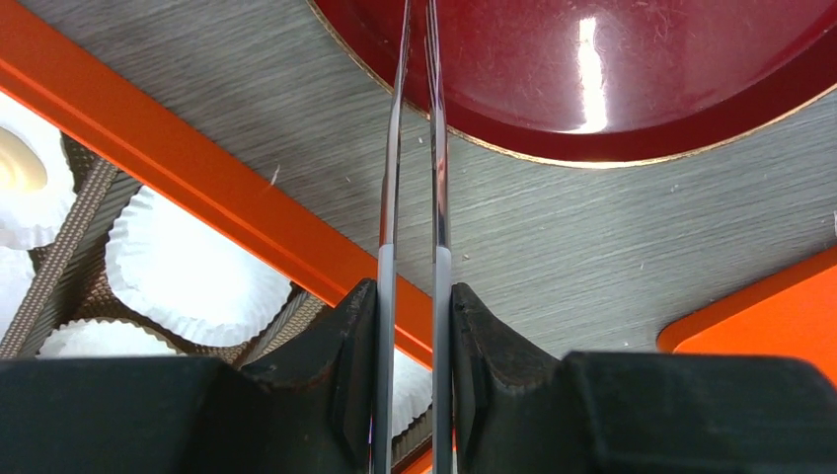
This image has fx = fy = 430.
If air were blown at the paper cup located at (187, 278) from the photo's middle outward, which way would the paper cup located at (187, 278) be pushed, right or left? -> left
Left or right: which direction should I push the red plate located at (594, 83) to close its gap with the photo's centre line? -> left
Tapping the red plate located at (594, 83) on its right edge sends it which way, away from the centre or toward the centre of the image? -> toward the centre
